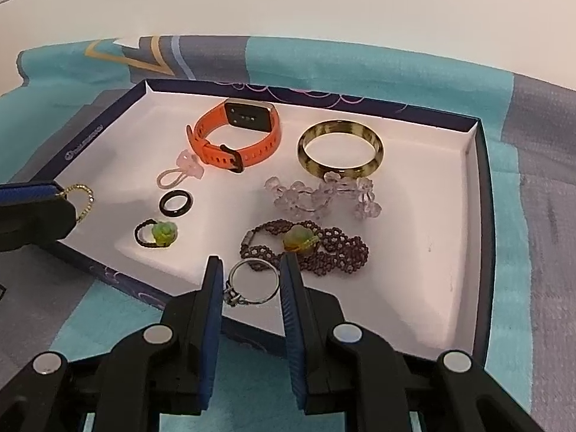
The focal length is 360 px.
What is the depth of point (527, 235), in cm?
17.8
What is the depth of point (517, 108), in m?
0.249
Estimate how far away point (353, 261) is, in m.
0.184
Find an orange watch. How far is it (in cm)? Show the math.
Pixel: (245, 114)
Endpoints: (196, 155), (277, 113)
Size in pixels = sqrt((277 - 196)**2 + (155 - 113)**2) = 91 px
Real size ~ 6.8 cm
Depth = focal length * real size / size in pixels = 360 * 6.8 / 91 = 26.9 cm
